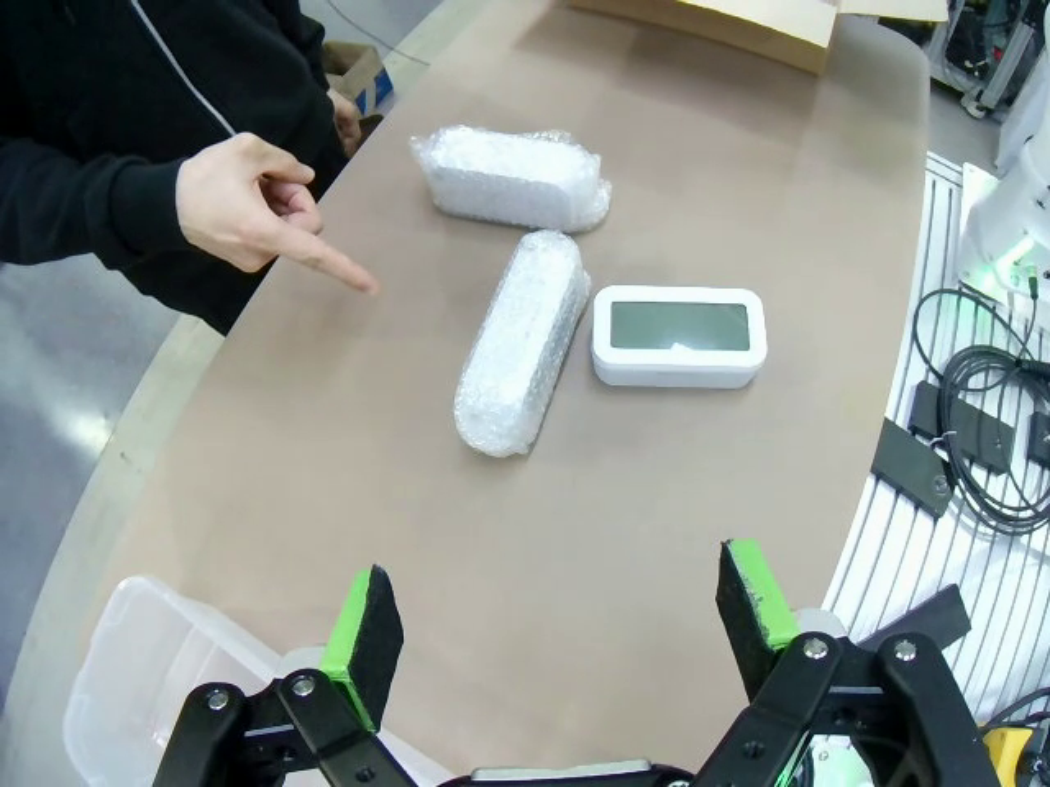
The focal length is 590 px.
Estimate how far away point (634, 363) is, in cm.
44.3
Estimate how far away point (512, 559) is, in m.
0.45
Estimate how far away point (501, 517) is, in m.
0.46
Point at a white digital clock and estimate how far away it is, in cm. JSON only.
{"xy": [665, 336], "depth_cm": 44.5}
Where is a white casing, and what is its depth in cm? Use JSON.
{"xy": [680, 368], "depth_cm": 43.9}
